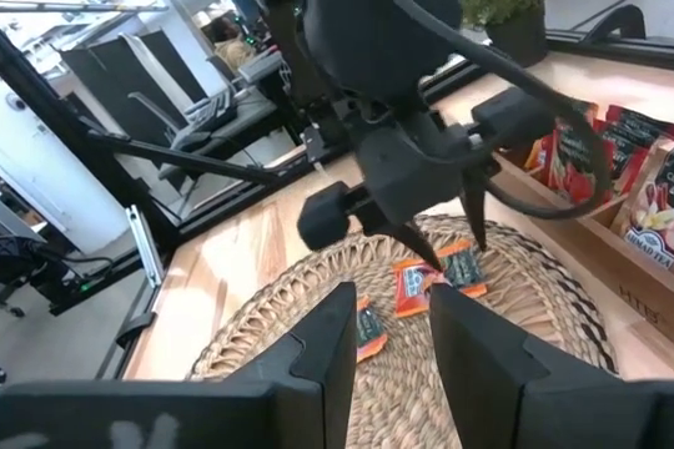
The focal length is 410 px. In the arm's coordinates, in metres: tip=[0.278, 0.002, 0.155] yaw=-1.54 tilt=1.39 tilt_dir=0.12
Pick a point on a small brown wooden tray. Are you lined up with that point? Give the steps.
Small brown wooden tray: pixel (653, 268)
Spot straight below the gripper: below the image
Offset right in the image ≈ 0.108 m
Offset up in the image ≈ 0.086 m
Image right, in the arm's axes = (cos(yaw), sin(yaw)) = (cos(-1.54), sin(-1.54)) = (0.031, -1.000)
Image up, in the arm's axes = (-sin(yaw), cos(yaw)) = (1.000, 0.031)
Move = offset right × image right + offset up × image up = 0.108 × (0.031, -1.000) + 0.086 × (1.000, 0.031) = (0.089, -0.105) m
Target = tip + move = (0.278, 0.002) + (0.089, -0.105) = (0.367, -0.103) m
Distance to move = √(0.089² + (-0.105)²) = 0.138 m
Lined up (within 0.02 m)? 0.138 ≥ 0.02, so no
